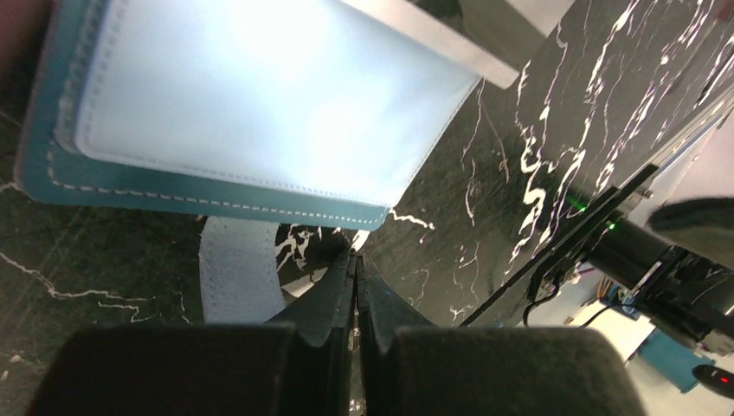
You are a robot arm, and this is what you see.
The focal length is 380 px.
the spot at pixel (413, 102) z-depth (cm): 11.0
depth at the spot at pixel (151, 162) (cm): 7.2
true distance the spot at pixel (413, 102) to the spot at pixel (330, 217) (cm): 4.3
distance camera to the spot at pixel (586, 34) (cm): 16.6
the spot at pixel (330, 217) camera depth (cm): 11.7
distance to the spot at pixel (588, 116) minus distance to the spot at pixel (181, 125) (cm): 14.8
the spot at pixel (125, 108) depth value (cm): 6.5
